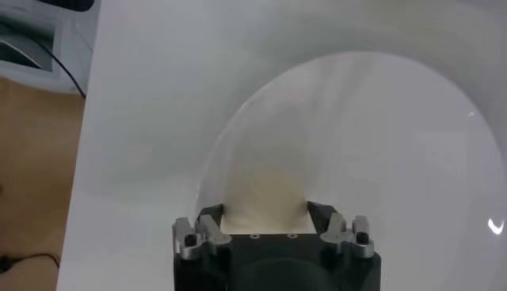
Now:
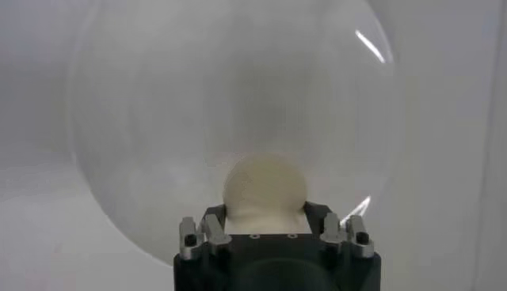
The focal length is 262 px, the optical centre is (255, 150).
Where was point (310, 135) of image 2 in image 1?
[402, 243]
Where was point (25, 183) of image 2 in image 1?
[141, 240]
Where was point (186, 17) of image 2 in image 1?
[318, 120]
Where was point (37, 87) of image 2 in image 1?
[173, 159]
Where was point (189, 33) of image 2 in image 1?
[316, 134]
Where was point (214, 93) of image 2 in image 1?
[323, 190]
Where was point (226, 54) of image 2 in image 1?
[344, 156]
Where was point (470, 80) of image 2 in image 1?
out of view
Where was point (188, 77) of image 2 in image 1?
[305, 172]
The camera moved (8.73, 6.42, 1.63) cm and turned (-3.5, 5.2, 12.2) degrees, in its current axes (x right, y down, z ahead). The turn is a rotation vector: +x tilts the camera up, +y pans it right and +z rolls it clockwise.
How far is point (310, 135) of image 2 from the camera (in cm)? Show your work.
In image 1: (402, 243)
Lens distortion: small
Without the rotation = (402, 243) rotated by (3.5, -5.2, -12.2) degrees = (384, 193)
Shift in x = 384 - 310 = 74 px
Pixels from centre = 384 - 255 = 129 px
Depth = (focal length × move right - pixels from centre × move ahead) / shift = (262 × 8.73 - 129 × 1.63) / 74 = (2287.26 - 210.27) / 74 = 2076.99 / 74 = 28.1 cm
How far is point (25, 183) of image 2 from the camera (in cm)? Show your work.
In image 1: (141, 240)
Lens distortion: small
Without the rotation = (141, 240) rotated by (3.5, -5.2, -12.2) degrees = (135, 251)
Shift in x = 135 - 25 = 110 px
Pixels from centre = 135 - 255 = -120 px
Depth = (focal length × move right - pixels from centre × move ahead) / shift = (262 × 8.73 - (-120) × 1.63) / 110 = (2287.26 - (-195.6)) / 110 = 2482.86 / 110 = 22.6 cm
